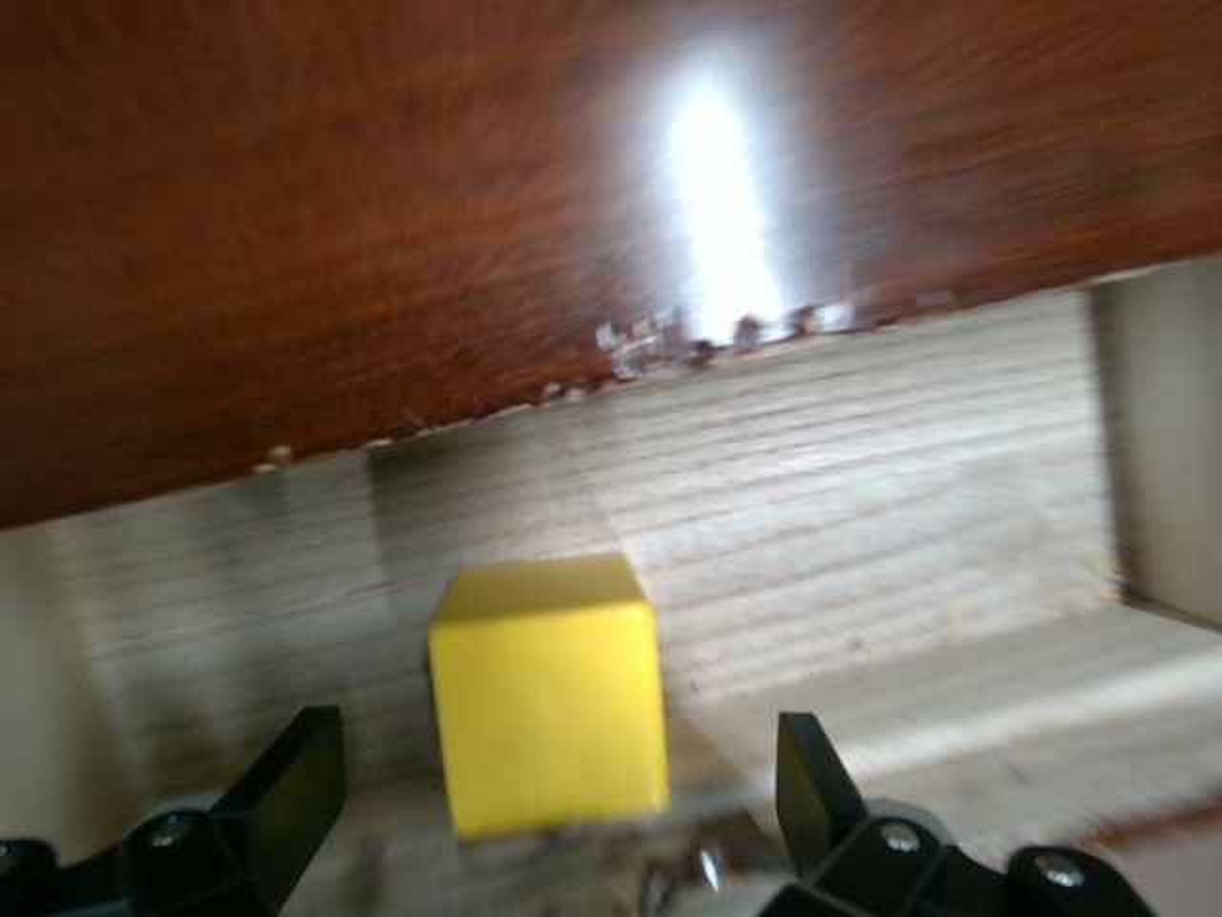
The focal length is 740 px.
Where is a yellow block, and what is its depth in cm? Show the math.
Position in the image: (541, 648)
Edge pixels: (436, 707), (659, 679)
Apparent size = √((659 − 436)² + (707 − 679)²) = 225 px
Real size ≈ 4.6 cm
Depth = focal length × real size / apparent size = 740 × 4.6 / 225 = 15.1 cm
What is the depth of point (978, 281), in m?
0.123
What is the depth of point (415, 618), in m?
0.209
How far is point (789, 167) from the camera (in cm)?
11.9
